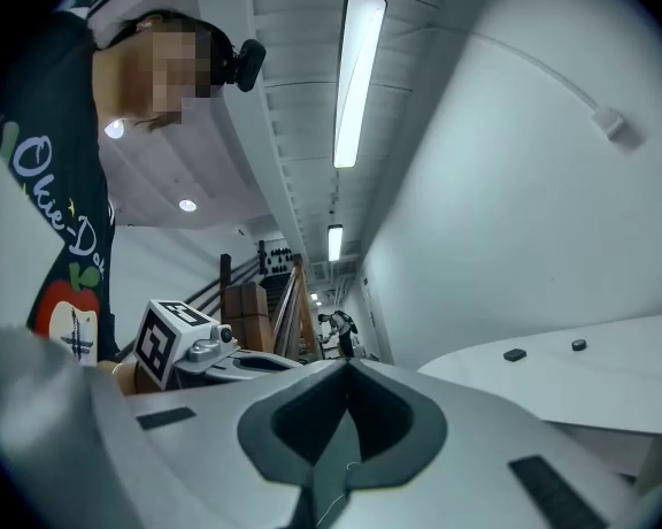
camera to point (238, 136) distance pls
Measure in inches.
41.1 inches

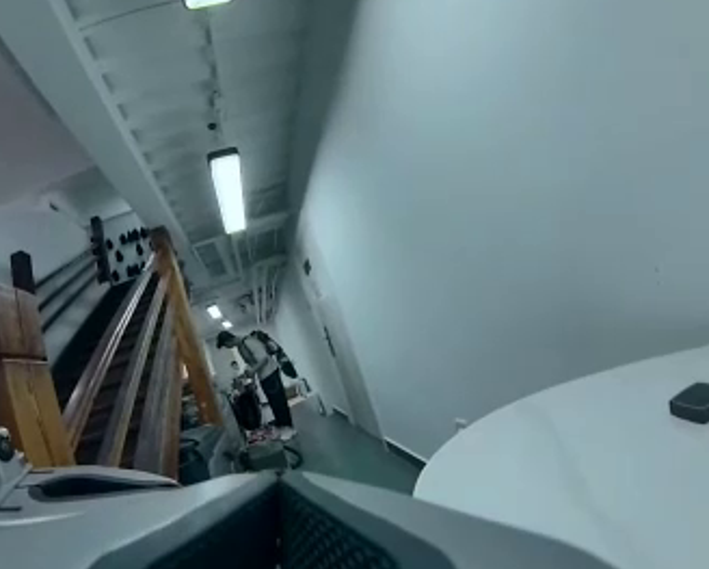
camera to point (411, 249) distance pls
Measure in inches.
58.9 inches

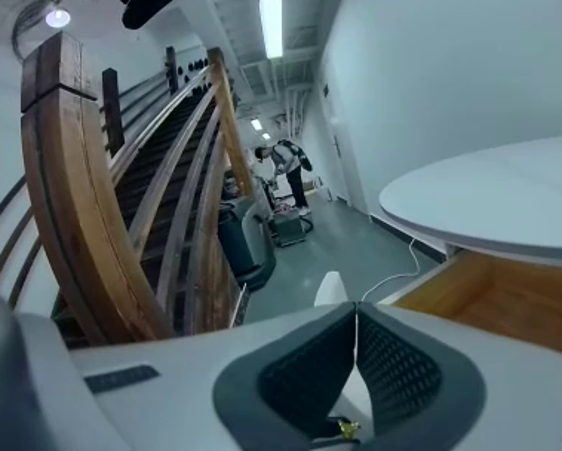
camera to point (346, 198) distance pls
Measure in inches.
144.8 inches

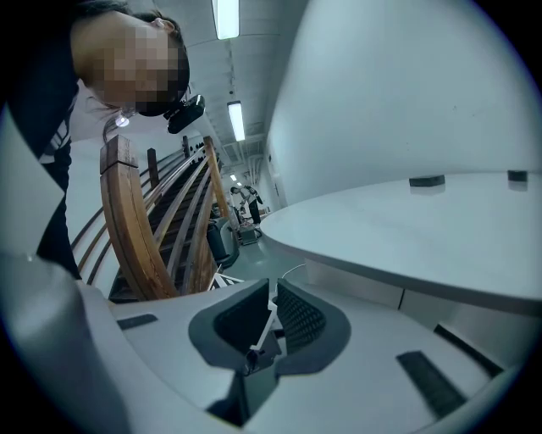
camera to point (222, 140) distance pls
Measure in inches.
113.4 inches

